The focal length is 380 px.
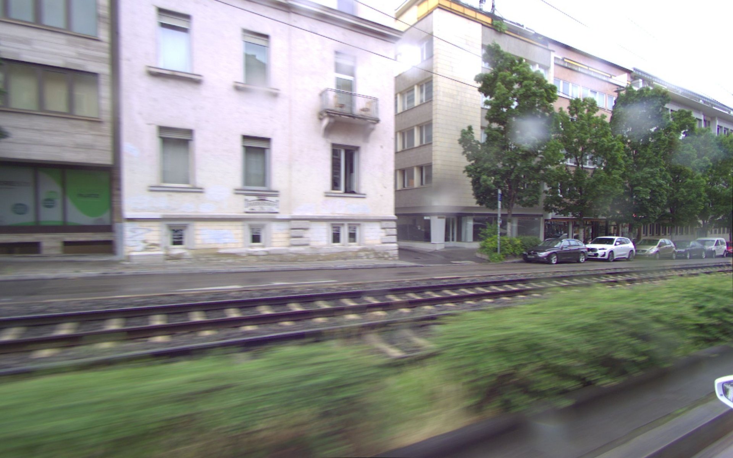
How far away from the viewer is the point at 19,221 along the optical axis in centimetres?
1540

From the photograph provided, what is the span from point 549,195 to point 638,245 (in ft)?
25.3

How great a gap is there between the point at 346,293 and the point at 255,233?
12664 mm

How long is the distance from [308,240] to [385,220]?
436 cm

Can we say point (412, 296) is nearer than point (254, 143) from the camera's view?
Yes

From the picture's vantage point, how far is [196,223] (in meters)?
15.2

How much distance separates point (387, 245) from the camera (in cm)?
1957

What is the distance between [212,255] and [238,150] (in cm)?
434

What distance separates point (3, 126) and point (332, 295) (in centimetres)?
1472

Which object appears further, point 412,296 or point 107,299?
point 412,296

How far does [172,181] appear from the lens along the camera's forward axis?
14.9 metres

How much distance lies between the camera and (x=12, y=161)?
597 inches

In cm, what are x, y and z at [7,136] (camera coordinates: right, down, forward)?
(-1360, -343, 1411)

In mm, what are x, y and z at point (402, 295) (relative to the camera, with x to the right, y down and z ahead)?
(813, 1520, 9301)

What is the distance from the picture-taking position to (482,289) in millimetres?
10959

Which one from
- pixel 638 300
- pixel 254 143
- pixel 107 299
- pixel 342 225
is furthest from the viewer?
pixel 342 225

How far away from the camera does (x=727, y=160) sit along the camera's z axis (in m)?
37.3

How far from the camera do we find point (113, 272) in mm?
12061

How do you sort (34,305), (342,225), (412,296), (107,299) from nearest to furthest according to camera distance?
(34,305) < (107,299) < (412,296) < (342,225)

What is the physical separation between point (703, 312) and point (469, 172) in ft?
63.2

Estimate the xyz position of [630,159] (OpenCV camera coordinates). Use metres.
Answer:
(22.26, -5.90, 31.97)

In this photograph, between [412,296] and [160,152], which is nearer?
[412,296]

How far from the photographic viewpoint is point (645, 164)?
30.7 m
